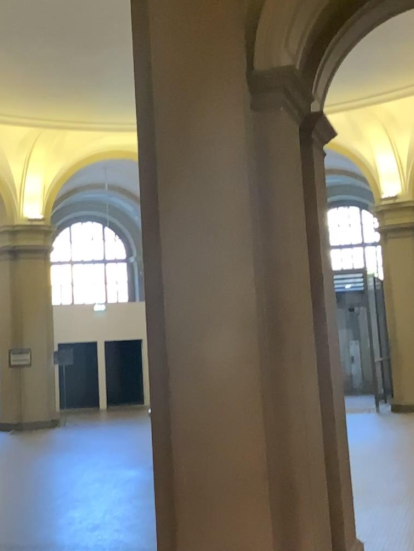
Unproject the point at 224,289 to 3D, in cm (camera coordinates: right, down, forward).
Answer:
(9, 8, 484)

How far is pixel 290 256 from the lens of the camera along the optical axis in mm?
4901

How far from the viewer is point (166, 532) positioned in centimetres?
481

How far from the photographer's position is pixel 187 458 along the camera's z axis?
15.9 ft

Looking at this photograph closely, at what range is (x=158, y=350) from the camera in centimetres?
490

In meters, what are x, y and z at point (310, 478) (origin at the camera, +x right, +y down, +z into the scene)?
(0.57, 1.11, 4.92)

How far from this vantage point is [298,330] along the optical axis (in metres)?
4.92

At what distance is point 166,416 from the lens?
488 cm

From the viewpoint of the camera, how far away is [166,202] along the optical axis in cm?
494

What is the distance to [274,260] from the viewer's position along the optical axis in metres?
4.87

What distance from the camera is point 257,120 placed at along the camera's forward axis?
491 centimetres
